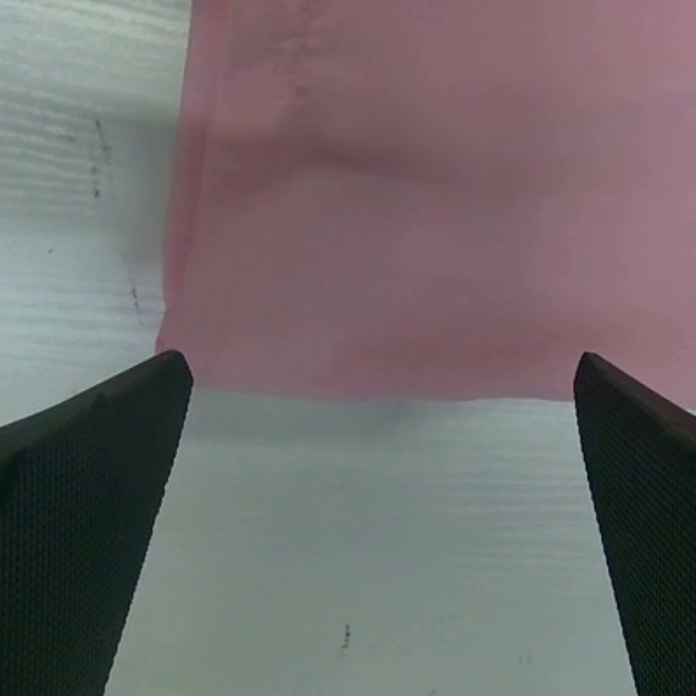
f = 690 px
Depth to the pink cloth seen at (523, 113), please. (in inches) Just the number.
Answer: 7.3
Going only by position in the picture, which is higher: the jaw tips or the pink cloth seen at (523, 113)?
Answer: the pink cloth seen at (523, 113)
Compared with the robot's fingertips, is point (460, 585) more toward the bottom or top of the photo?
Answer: bottom
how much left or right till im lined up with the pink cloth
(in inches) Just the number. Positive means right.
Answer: 1.5
